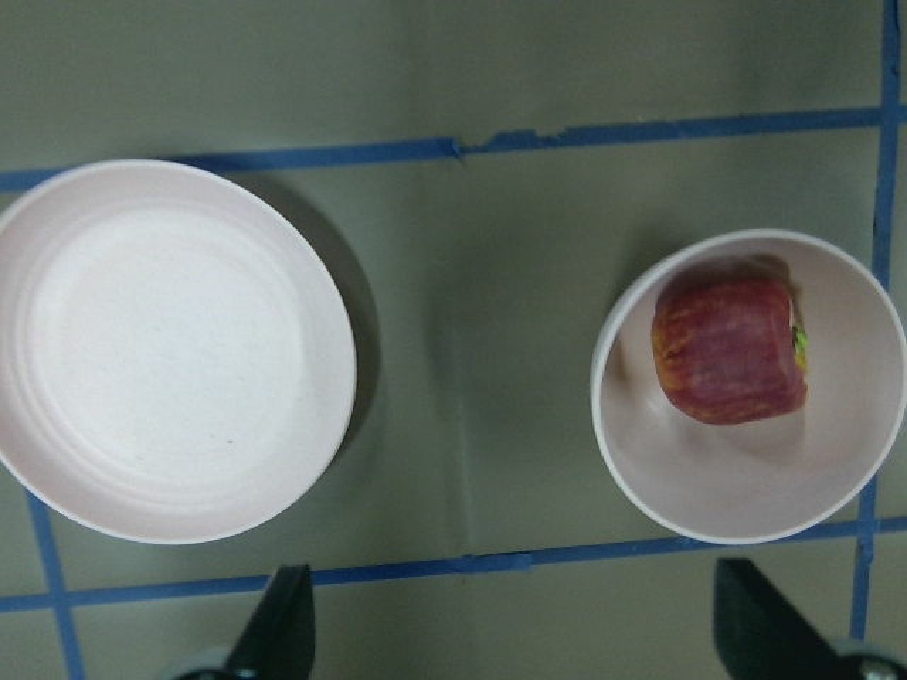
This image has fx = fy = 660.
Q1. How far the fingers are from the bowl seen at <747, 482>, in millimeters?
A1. 241 mm

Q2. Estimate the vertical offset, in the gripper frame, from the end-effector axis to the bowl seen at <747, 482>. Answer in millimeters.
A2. 38 mm down

